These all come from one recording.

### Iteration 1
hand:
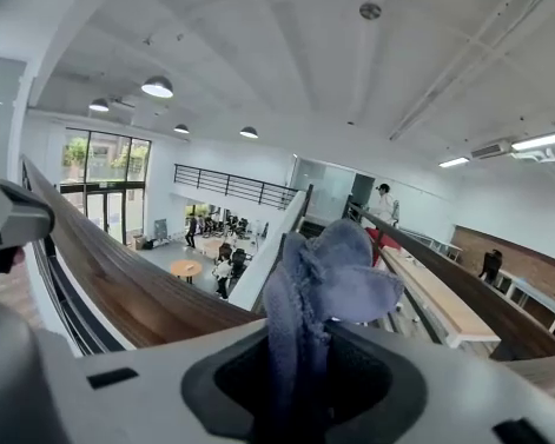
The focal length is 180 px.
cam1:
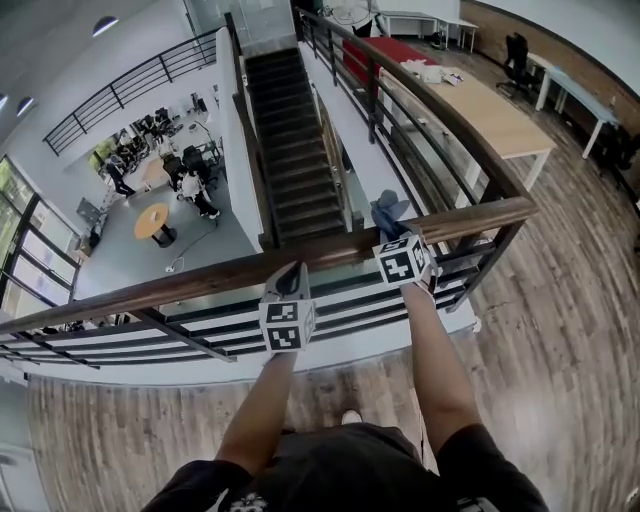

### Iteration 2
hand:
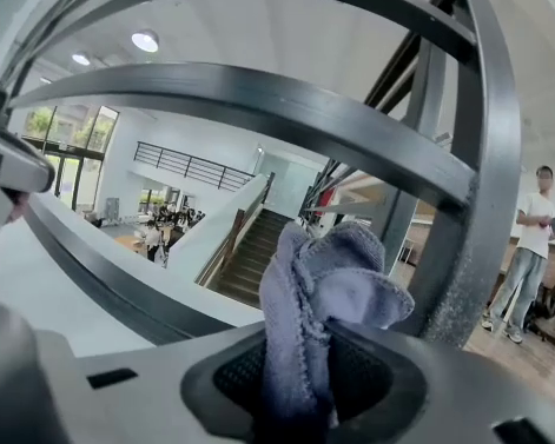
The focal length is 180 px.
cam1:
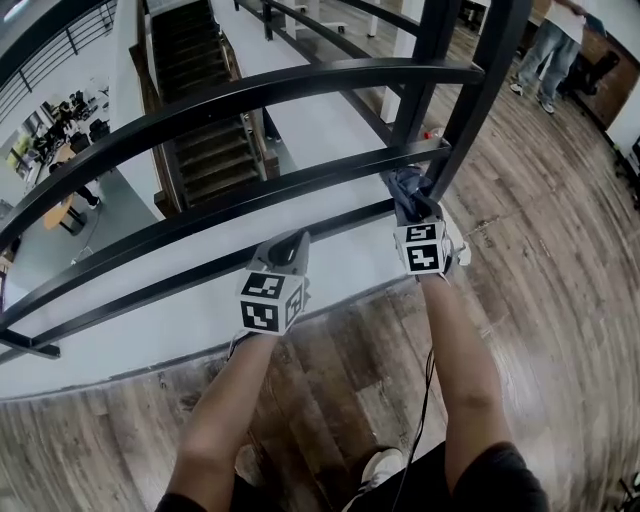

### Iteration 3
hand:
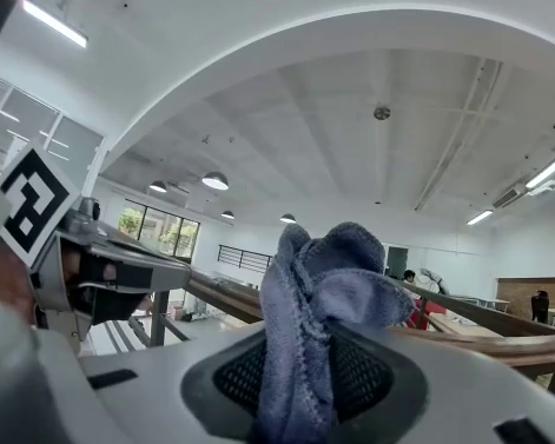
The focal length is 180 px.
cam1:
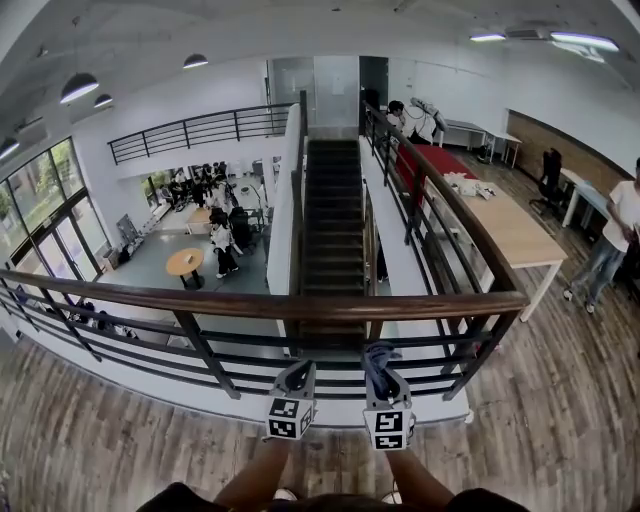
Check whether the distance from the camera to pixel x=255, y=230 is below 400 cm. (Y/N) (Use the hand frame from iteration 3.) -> N.
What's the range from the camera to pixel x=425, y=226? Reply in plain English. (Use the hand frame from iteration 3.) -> 479 cm from the camera.
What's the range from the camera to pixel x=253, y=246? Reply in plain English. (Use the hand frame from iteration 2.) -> Looks like 492 cm.
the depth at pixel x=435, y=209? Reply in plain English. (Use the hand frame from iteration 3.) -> 443 cm.
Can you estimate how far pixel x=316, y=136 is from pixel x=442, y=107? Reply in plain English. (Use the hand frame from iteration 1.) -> Looks like 389 cm.
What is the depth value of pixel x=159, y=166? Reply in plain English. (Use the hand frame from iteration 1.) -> Approximately 714 cm.
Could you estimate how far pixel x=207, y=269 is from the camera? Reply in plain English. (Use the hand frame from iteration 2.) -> It's about 348 cm away.
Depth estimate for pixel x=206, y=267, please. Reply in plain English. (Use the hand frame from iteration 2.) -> The depth is 343 cm.
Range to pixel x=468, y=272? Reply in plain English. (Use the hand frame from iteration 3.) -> Maybe 366 cm.
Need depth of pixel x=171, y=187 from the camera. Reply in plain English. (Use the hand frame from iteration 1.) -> About 799 cm.
